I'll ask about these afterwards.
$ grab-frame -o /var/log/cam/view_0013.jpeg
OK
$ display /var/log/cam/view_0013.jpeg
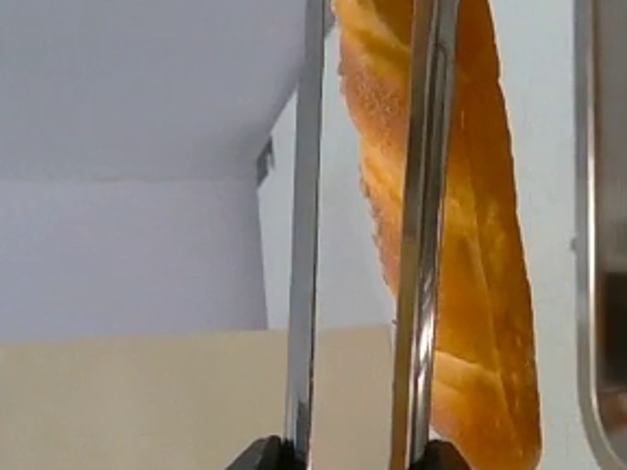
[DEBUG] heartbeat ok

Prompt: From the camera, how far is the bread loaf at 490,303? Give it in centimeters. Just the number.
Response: 14.9

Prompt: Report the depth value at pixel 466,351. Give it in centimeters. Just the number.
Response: 15.0

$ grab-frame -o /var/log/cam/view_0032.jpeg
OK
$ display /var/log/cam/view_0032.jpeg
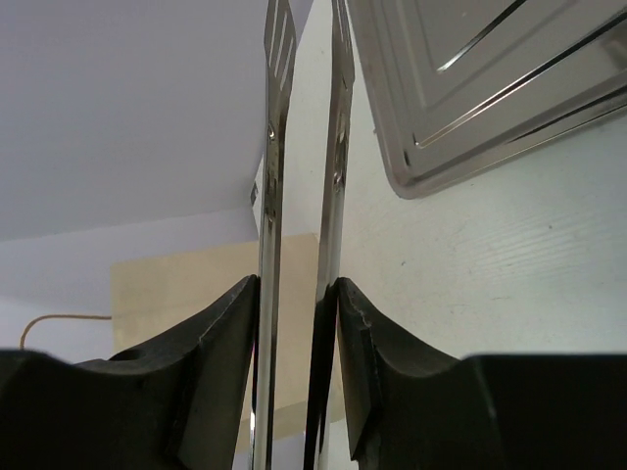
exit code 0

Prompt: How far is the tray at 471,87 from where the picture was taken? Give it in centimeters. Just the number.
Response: 26.6

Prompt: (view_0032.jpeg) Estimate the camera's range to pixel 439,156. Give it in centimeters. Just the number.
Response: 30.7

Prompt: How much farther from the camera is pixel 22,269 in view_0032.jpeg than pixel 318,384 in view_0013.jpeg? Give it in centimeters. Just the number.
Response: 40.4

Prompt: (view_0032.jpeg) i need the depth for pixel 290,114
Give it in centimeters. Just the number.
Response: 64.3

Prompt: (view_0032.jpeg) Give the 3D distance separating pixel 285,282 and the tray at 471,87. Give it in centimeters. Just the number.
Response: 36.1

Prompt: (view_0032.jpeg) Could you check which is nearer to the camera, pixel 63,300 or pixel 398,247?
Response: pixel 398,247

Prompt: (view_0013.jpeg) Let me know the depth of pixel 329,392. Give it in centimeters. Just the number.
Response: 53.1

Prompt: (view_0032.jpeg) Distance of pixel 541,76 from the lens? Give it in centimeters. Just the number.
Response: 21.6

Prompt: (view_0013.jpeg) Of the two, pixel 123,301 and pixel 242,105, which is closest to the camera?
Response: pixel 242,105

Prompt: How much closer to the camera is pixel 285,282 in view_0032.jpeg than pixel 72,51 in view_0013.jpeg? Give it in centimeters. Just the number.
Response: 14.7

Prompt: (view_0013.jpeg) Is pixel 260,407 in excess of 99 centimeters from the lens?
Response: no

